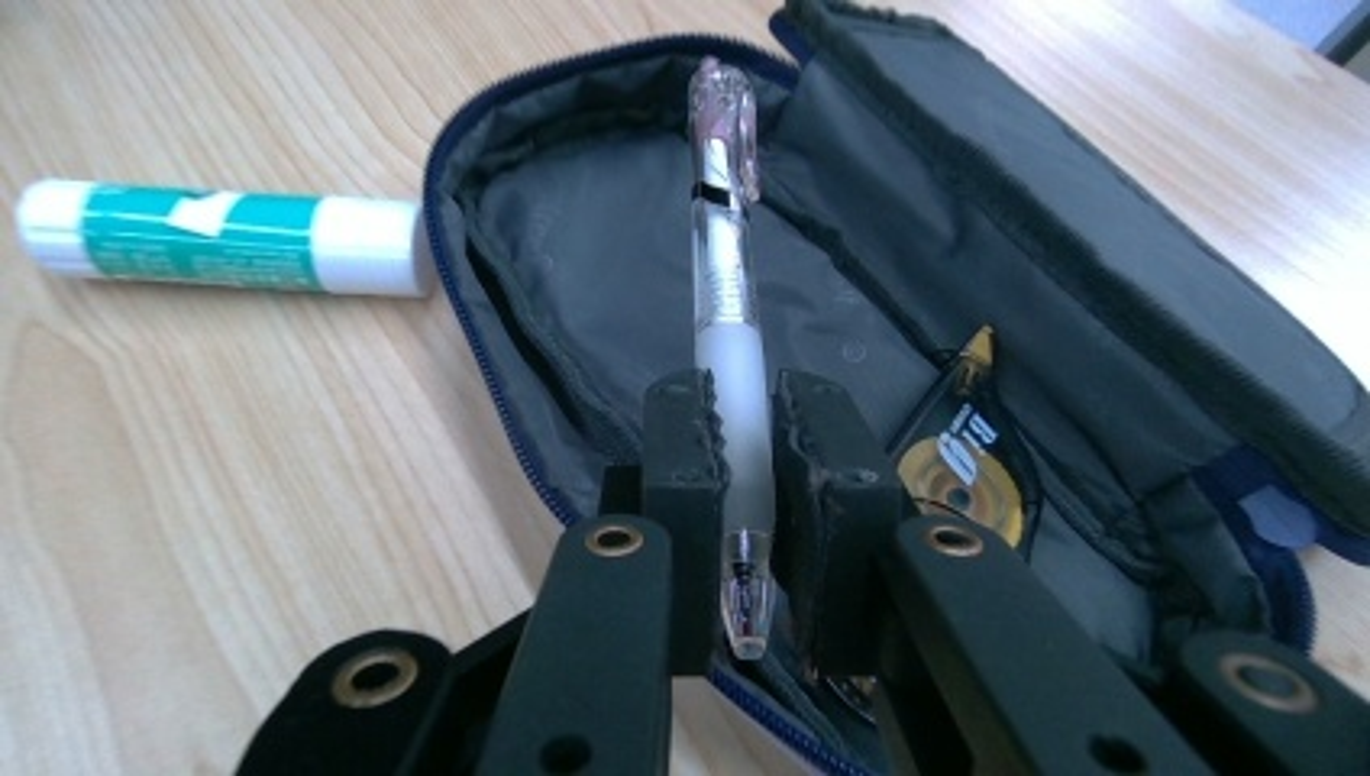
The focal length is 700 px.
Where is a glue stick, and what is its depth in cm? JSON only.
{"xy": [101, 231], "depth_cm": 17.2}
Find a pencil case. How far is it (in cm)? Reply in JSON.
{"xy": [948, 218], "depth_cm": 18.8}
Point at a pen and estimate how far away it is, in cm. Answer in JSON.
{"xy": [728, 354], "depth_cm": 10.8}
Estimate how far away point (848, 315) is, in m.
0.199
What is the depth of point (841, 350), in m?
0.192
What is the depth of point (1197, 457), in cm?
15.3
